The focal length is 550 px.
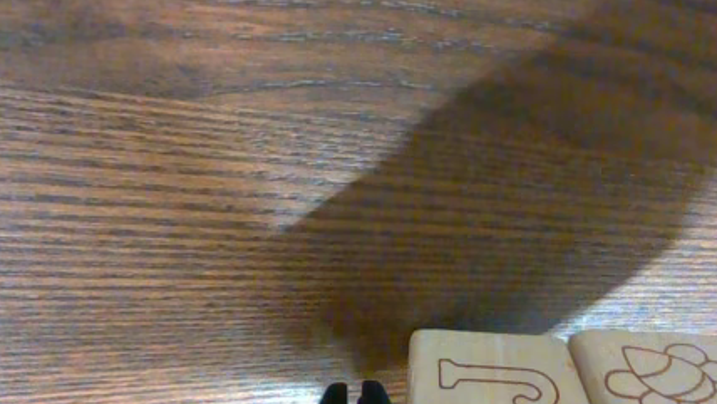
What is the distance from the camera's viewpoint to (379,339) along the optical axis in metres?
0.105

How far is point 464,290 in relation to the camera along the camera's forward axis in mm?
108

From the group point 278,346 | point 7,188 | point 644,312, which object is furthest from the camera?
point 644,312

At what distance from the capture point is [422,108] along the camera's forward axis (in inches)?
3.64

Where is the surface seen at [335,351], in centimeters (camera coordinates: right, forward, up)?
(-0.4, 10.2, -2.8)

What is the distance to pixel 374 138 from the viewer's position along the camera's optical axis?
0.299ft

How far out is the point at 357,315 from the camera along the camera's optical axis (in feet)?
0.333

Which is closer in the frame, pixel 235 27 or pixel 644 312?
pixel 235 27

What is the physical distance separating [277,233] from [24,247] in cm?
3.7

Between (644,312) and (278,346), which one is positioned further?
(644,312)

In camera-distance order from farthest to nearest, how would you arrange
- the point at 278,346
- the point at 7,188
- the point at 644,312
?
1. the point at 644,312
2. the point at 278,346
3. the point at 7,188

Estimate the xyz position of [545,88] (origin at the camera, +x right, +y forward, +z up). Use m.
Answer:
(0.034, 0.099, 0.021)

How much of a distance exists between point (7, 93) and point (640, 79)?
0.352 ft

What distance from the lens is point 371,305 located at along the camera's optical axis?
0.334 ft

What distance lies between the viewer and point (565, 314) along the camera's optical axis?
4.72 inches

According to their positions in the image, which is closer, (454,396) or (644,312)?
(454,396)

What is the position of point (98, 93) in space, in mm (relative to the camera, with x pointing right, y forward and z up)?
(-36, 75, 15)

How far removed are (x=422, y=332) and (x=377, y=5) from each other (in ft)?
0.197

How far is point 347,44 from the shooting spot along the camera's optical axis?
0.278 feet

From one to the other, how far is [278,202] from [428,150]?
0.027 m

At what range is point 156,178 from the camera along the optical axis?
0.082 meters

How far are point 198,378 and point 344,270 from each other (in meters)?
0.032

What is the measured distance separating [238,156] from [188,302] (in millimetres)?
26
